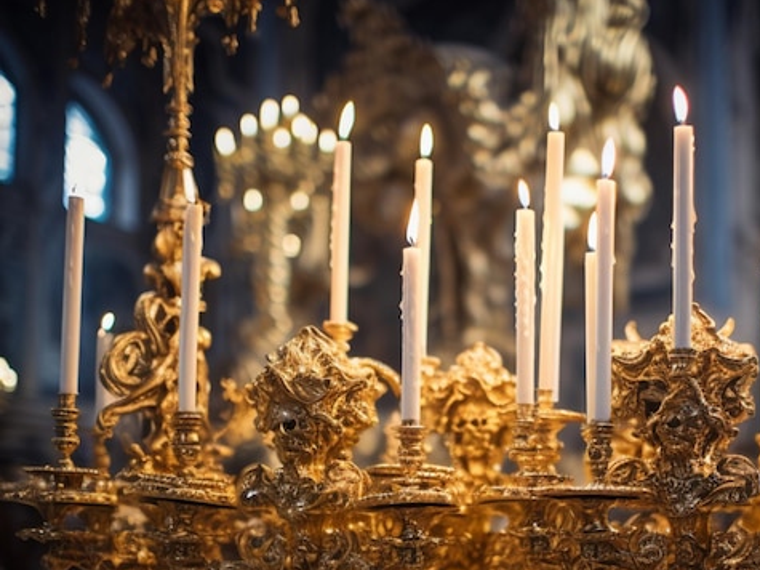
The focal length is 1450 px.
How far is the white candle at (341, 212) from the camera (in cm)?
203.7
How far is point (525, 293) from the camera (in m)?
2.012
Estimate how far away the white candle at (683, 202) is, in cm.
169.0
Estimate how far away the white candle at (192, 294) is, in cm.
201.6
